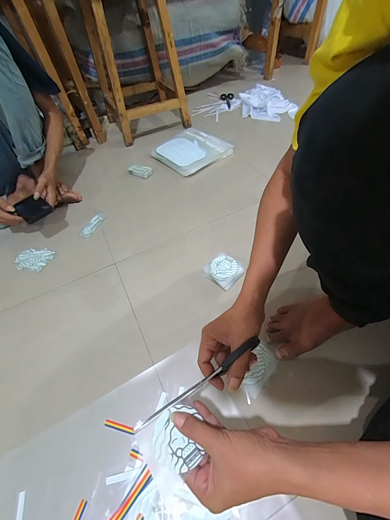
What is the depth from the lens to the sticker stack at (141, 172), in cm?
93.0
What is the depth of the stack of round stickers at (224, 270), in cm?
62.4
